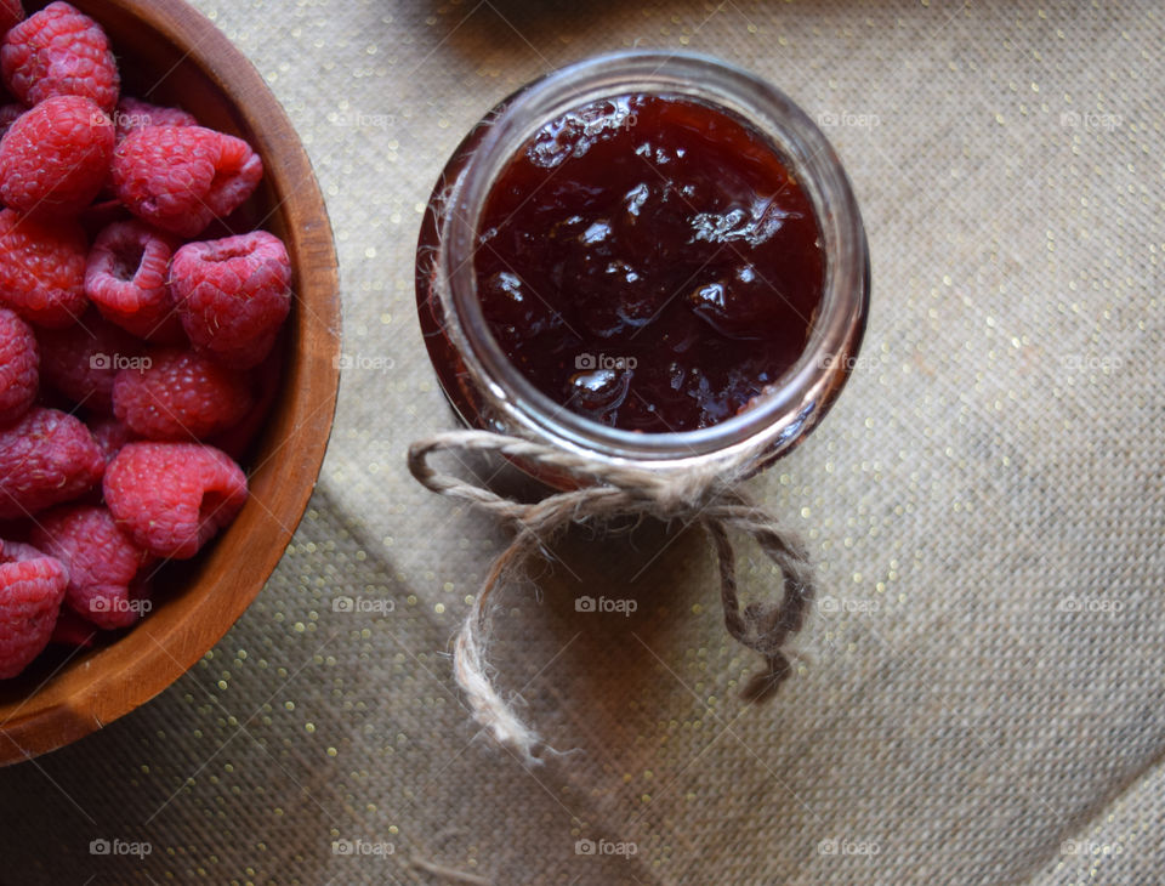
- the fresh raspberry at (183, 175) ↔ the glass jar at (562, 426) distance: 2.7in
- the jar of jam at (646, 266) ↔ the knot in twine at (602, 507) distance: 1.5in
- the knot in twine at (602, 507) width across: 2.6in
